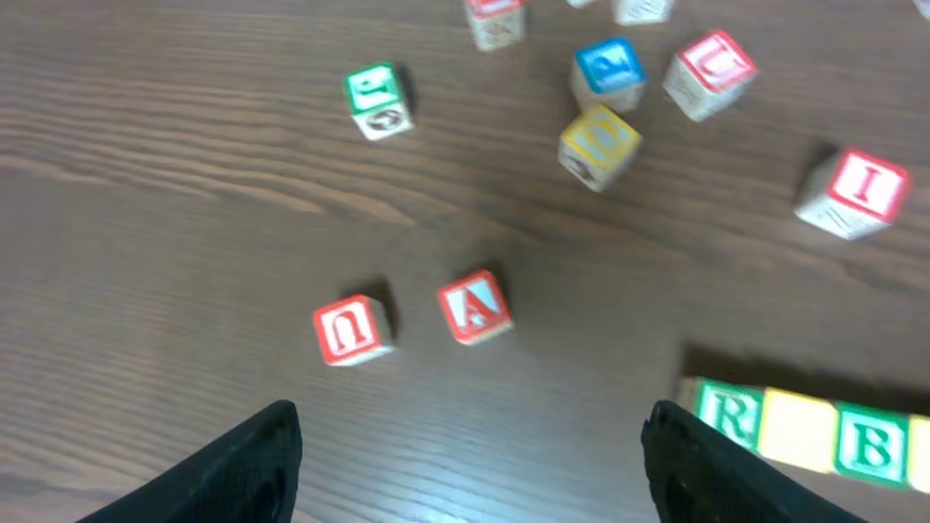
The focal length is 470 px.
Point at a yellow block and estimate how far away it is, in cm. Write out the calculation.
Pixel: (799, 416)
Edge pixels: (792, 463), (806, 396)
Span in the image = √((806 - 792)² + (463 - 396)²) = 68 px
Real span ≈ 3.1 cm
Depth = focal length × real span / span in the image = 470 × 3.1 / 68 = 21.4 cm
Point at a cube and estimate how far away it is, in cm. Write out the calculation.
Pixel: (372, 84)
Edge pixels: (366, 67), (387, 135)
Span in the image = √((387 - 366)² + (135 - 67)²) = 71 px
Real span ≈ 4.2 cm
Depth = focal length × real span / span in the image = 470 × 4.2 / 71 = 27.8 cm
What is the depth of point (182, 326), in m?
0.296
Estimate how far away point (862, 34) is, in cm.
28.2
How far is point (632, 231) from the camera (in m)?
0.274
